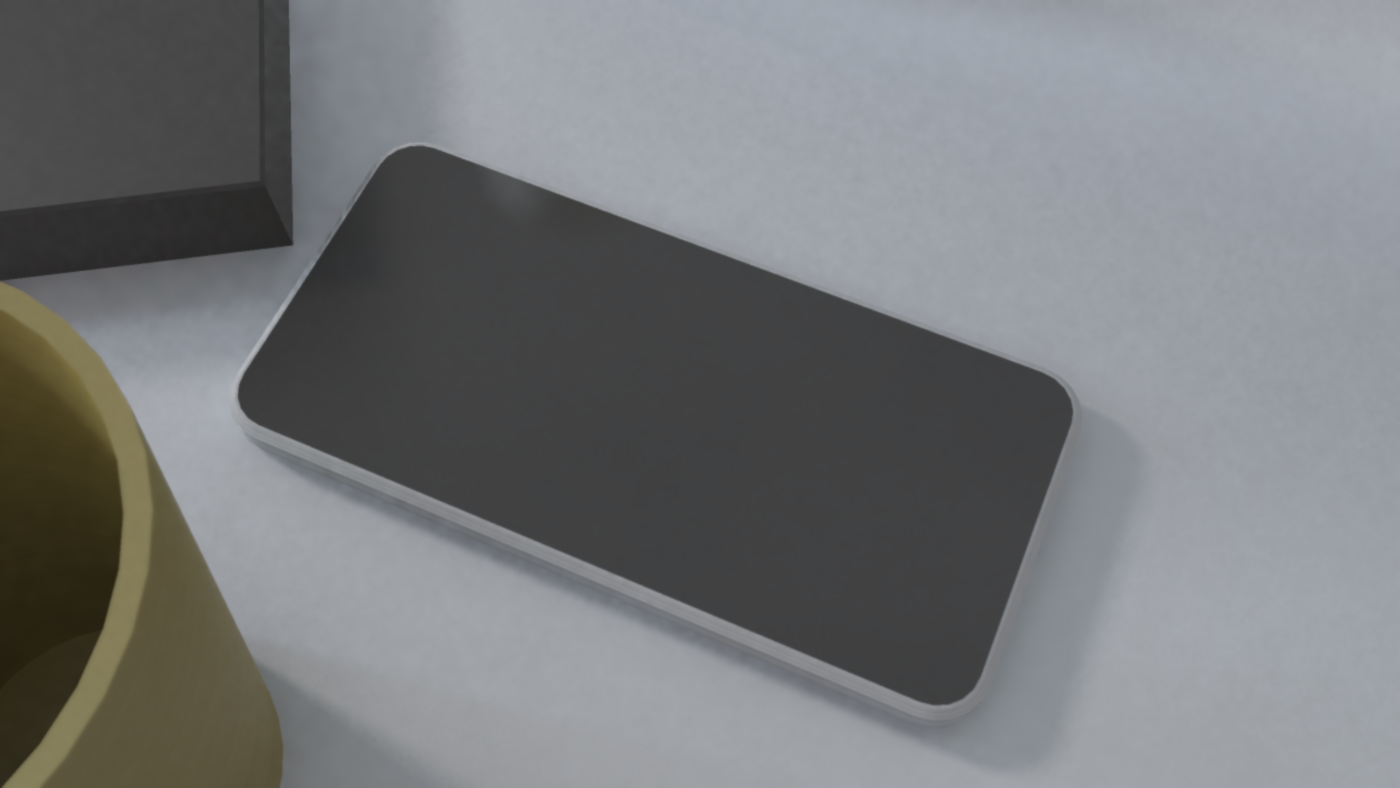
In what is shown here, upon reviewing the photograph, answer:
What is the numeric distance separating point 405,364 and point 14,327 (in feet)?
0.324

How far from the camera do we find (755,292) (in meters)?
0.269

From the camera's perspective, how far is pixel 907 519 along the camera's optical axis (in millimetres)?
248

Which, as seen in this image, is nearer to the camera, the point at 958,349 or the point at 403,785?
the point at 403,785

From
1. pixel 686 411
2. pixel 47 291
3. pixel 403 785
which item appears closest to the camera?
pixel 403 785

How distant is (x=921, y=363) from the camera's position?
0.262 m

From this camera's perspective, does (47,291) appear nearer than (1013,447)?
No

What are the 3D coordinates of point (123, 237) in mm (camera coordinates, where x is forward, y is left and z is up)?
(273, 108, 29)

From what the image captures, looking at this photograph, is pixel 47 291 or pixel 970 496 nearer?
pixel 970 496

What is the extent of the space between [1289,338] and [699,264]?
0.112 metres

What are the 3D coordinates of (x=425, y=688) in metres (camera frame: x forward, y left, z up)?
(0.244, 0.046, -0.049)

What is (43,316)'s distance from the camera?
16.4 centimetres

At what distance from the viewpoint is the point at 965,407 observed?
0.846ft

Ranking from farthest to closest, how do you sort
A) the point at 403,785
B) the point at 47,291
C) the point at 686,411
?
the point at 47,291, the point at 686,411, the point at 403,785

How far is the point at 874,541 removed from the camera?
247 mm

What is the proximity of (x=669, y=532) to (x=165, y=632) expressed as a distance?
0.338 feet

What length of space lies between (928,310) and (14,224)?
0.169 meters

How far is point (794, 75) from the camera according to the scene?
0.302 m

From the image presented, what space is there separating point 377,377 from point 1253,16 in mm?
197

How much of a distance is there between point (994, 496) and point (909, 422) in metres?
0.020

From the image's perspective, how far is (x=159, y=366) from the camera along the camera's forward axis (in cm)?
27.2

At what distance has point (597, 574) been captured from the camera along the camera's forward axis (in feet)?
0.804

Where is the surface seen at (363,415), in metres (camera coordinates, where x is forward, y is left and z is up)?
(0.258, 0.060, -0.004)
